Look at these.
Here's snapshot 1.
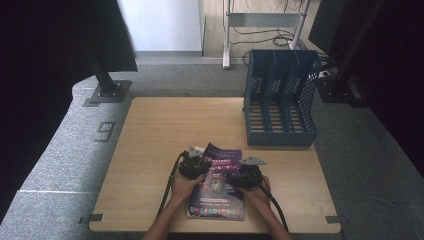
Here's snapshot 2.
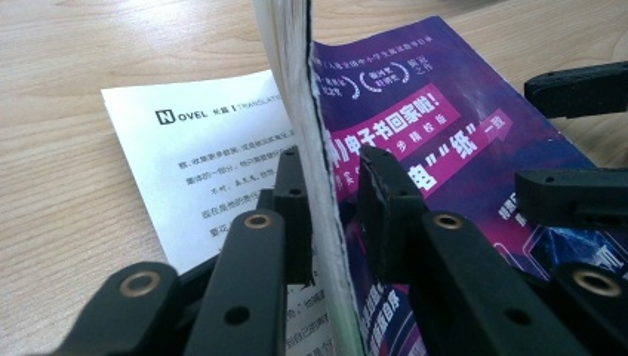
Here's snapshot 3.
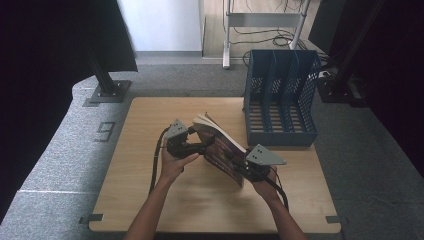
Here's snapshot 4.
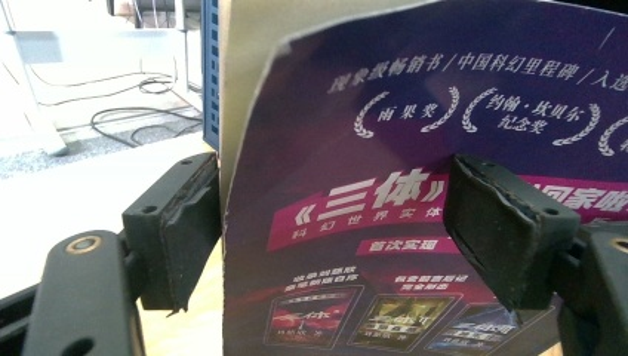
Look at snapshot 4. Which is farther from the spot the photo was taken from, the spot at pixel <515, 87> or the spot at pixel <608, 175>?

The spot at pixel <608, 175> is the farther one.

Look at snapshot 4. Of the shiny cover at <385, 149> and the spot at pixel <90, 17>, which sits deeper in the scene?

Looks like the spot at pixel <90, 17>.

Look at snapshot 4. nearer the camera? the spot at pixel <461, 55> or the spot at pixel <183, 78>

It looks like the spot at pixel <461, 55> is nearer.

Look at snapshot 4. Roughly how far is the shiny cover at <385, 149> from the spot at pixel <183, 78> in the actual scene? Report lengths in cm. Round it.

I'd say 228 centimeters.

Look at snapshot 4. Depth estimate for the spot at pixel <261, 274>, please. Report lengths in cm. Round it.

Roughly 11 centimeters.

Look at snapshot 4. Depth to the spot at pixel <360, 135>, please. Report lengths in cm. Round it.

Its depth is about 10 centimeters.

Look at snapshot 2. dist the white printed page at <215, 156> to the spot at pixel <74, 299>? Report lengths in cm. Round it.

Close to 7 centimeters.

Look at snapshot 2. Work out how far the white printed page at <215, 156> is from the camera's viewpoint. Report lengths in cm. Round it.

The depth is 13 centimeters.

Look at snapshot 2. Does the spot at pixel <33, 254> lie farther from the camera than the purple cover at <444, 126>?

No

